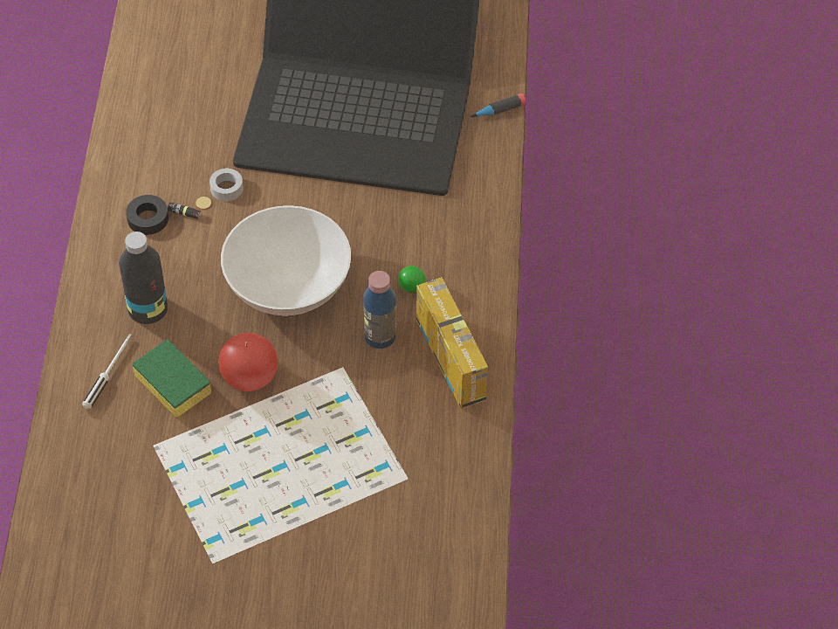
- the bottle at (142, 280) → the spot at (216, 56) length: 0.5 m
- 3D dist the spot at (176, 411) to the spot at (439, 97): 0.7 m
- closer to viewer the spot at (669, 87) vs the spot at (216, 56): the spot at (216, 56)
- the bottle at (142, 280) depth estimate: 2.8 m
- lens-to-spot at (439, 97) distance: 3.2 m
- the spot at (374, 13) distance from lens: 3.2 m
